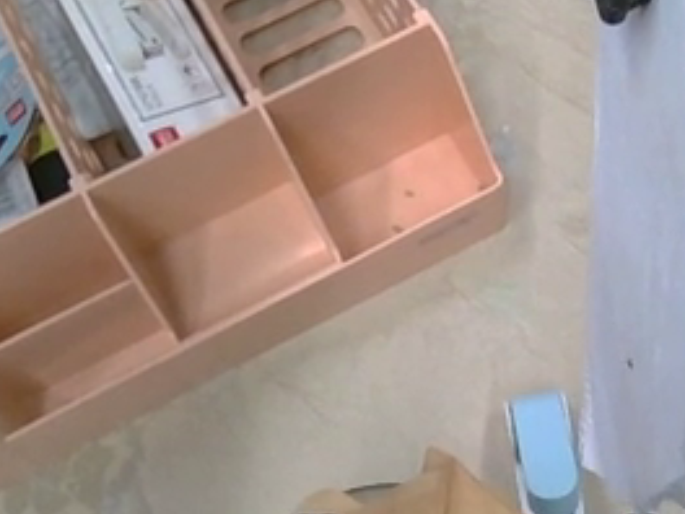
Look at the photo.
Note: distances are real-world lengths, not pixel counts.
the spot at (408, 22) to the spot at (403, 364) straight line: 16 centimetres.
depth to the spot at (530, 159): 51 centimetres.
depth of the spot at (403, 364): 48 centimetres.
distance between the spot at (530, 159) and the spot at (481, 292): 8 centimetres.
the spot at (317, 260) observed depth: 48 centimetres.
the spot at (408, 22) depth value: 47 centimetres.
